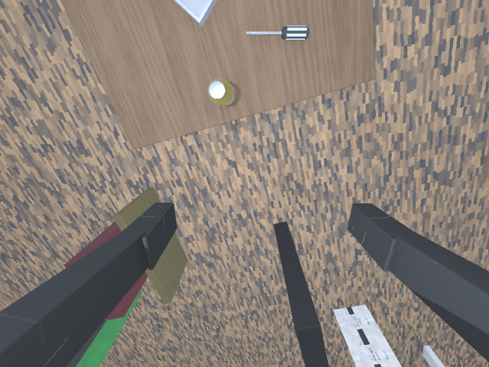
The bottle near (221,92) is at a depth of 36.8 centimeters.
Measured at the fingertips, my distance to point (247,112) is 44.3 centimeters.
The gripper's vertical error to the bottle near (221,92), expressed in its own frame, is 9.4 centimeters up.
Measured sideways from the fingers, the position of the bottle near (221,92) is 5.7 centimeters left.
